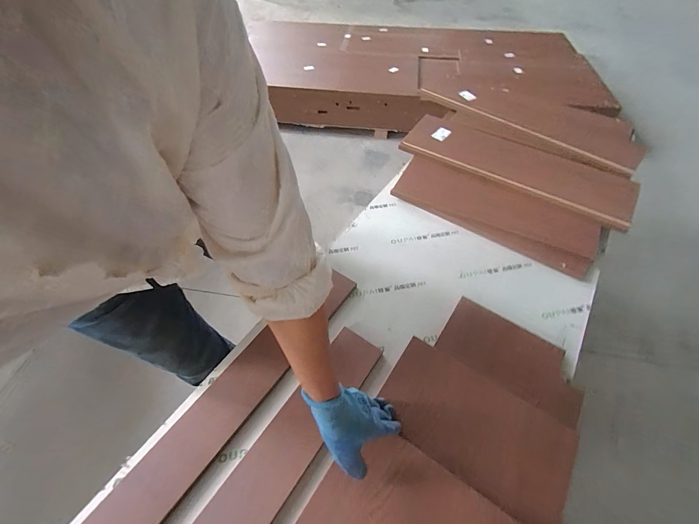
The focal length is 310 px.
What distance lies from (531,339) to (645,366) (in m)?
0.929

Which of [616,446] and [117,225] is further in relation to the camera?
[616,446]

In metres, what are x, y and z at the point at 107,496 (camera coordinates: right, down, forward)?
(-0.403, 0.390, 0.520)

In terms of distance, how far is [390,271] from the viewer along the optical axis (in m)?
0.795

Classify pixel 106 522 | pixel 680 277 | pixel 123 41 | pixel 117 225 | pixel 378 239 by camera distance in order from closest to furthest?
pixel 123 41, pixel 117 225, pixel 106 522, pixel 378 239, pixel 680 277

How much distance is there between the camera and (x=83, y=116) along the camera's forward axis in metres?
0.138

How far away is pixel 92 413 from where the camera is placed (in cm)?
117.6

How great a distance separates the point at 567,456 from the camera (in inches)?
20.17

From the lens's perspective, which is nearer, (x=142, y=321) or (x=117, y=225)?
(x=117, y=225)

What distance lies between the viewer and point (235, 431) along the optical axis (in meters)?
0.579

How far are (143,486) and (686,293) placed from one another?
2110 mm

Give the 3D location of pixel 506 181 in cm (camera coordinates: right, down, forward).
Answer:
(45.9, -23.7, 91.5)

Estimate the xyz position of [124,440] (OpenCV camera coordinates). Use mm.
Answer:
(-796, 630, 1104)

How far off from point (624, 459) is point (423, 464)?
3.392 ft

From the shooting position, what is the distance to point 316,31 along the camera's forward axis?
2.396 meters

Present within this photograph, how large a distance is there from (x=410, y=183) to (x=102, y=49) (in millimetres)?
907

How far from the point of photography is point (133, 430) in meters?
1.146

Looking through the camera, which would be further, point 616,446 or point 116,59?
point 616,446

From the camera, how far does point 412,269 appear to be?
800 mm

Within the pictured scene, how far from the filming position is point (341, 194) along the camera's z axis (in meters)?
1.792

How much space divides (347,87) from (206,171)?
7.296 feet

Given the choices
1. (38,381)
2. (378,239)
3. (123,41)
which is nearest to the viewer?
(123,41)

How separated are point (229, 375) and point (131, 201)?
0.523 m
